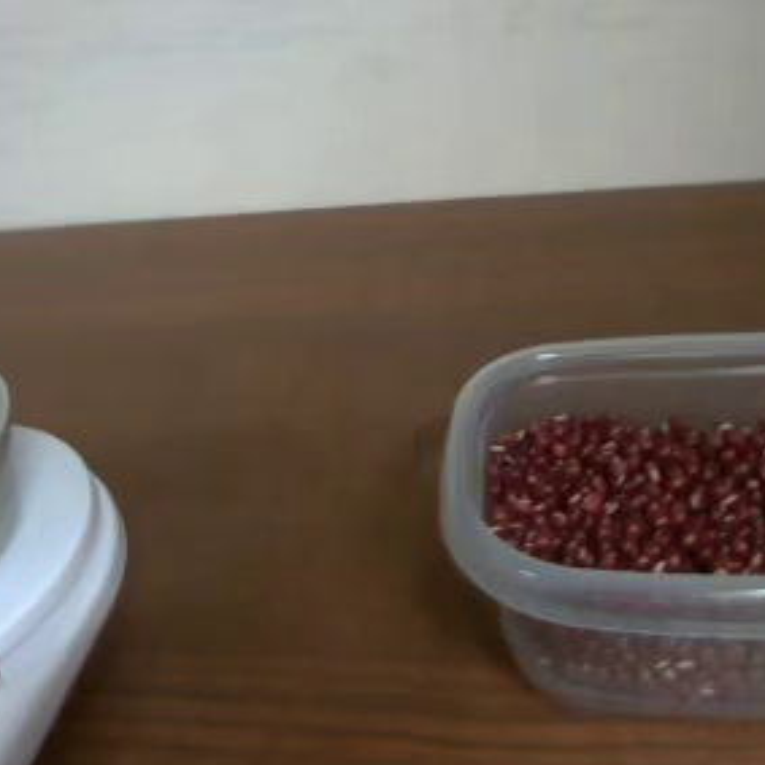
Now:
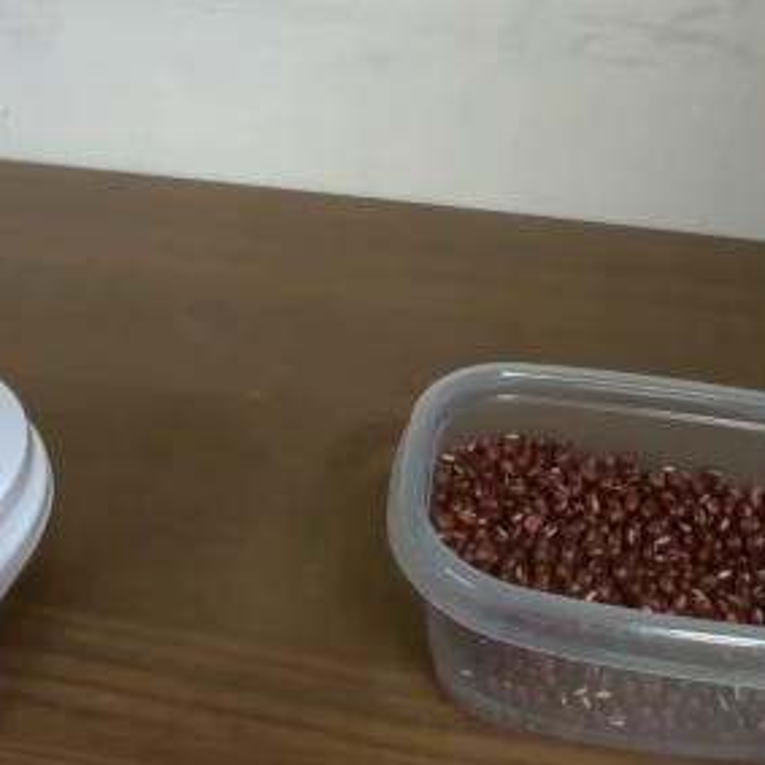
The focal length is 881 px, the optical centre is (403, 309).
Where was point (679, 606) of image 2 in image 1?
[755, 564]
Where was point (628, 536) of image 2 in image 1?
[692, 501]
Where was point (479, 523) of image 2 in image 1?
[536, 509]
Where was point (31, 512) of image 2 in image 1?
[104, 565]
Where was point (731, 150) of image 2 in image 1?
[752, 91]
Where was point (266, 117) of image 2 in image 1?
[282, 141]
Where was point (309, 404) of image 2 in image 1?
[362, 416]
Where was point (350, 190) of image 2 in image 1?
[376, 198]
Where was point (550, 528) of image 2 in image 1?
[610, 504]
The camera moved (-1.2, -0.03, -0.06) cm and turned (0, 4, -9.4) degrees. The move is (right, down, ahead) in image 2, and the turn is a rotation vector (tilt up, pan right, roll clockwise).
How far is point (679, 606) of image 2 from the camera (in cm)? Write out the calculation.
In image 1: (755, 564)
Lens distortion: small
Corrected for the turn = (755, 564) rotated by (0, -4, 9.4) degrees = (641, 606)
Shift in x = 641 - 679 = -38 px
Pixels from centre = 641 - 403 = 238 px
Depth = (focal length × move right - pixels from centre × move ahead) / shift = (881 × (-1.2) - 238 × (-0.06)) / (-38) = (-1057.2 - (-14.28)) / (-38) = -1042.92 / (-38) = 27.4 cm
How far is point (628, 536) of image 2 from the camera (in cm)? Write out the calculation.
In image 1: (692, 501)
Lens distortion: small
Corrected for the turn = (692, 501) rotated by (0, -4, 9.4) degrees = (591, 536)
Shift in x = 591 - 628 = -37 px
Pixels from centre = 591 - 403 = 188 px
Depth = (focal length × move right - pixels from centre × move ahead) / shift = (881 × (-1.2) - 188 × (-0.06)) / (-37) = (-1057.2 - (-11.28)) / (-37) = -1045.92 / (-37) = 28.3 cm
